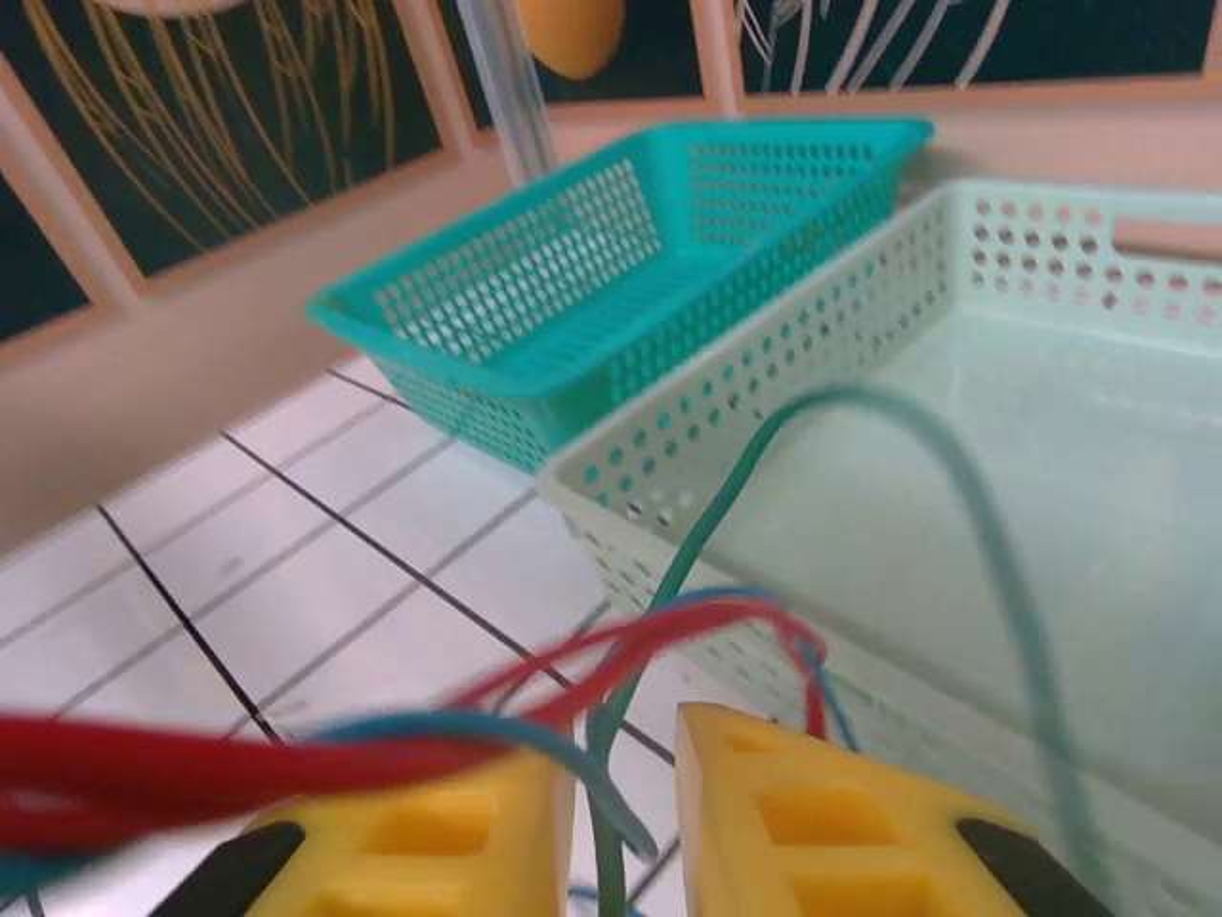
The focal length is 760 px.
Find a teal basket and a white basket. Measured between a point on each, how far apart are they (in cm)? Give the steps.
Teal basket: pixel (520, 323), depth ≈ 57.6 cm
White basket: pixel (1066, 352), depth ≈ 41.8 cm
Difference across the image ≈ 32.7 cm
Depth difference = 57.6 - 41.8 = 15.8 cm
Distance = √(difference across the image² + depth difference²) = √(32.7² + 15.8²) = 36.3 cm
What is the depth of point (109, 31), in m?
0.547
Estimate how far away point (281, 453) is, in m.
0.549
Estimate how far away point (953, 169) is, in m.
0.521
